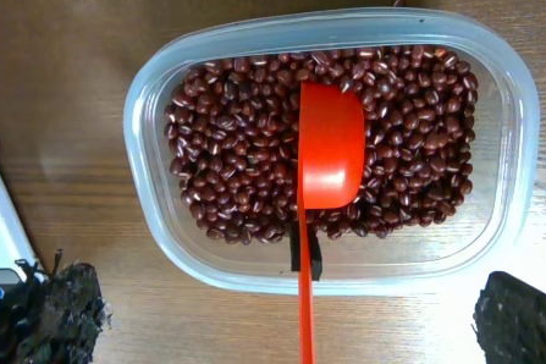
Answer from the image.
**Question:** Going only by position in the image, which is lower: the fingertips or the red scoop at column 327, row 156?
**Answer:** The fingertips

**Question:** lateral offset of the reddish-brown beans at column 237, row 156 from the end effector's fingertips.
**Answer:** 1.0 in left

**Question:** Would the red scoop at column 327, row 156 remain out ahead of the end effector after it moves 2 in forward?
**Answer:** Yes

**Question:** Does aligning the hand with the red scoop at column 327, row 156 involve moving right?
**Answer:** Yes

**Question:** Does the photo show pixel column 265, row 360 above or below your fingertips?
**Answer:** Below

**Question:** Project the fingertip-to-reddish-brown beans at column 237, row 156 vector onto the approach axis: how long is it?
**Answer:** 3.5 in

